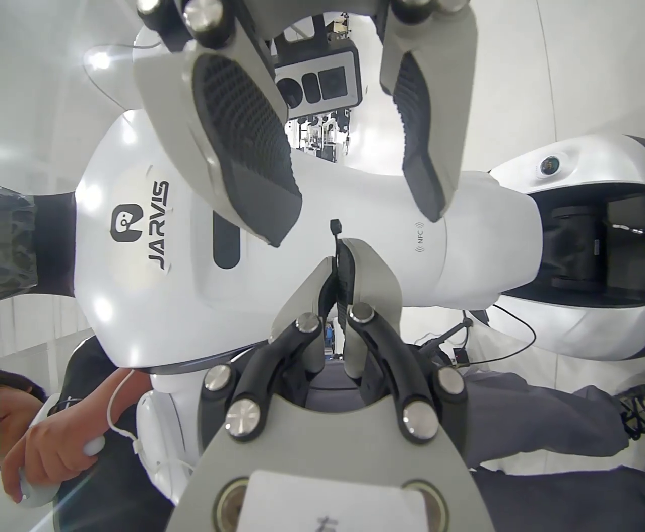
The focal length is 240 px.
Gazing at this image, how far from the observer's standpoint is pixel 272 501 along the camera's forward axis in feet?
0.136

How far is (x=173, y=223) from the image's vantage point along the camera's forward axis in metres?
0.190

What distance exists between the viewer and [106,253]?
0.192 m

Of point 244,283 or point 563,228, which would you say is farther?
point 563,228

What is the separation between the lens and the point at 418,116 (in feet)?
0.223

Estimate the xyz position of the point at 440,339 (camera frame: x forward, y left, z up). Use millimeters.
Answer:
(1356, -637, -501)

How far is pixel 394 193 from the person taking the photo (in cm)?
32.5

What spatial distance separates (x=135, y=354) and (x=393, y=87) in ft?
0.962

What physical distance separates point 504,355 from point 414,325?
77.3 cm

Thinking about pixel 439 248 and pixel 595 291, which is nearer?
pixel 439 248

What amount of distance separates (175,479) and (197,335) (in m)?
0.182

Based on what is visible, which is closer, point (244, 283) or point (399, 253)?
point (244, 283)

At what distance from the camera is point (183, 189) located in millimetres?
195

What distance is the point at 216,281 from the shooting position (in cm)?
21.0

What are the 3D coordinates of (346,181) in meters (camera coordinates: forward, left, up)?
(0.304, -0.023, 0.089)

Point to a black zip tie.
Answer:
(335, 229)

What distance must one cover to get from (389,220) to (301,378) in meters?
0.252

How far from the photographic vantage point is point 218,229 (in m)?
0.213
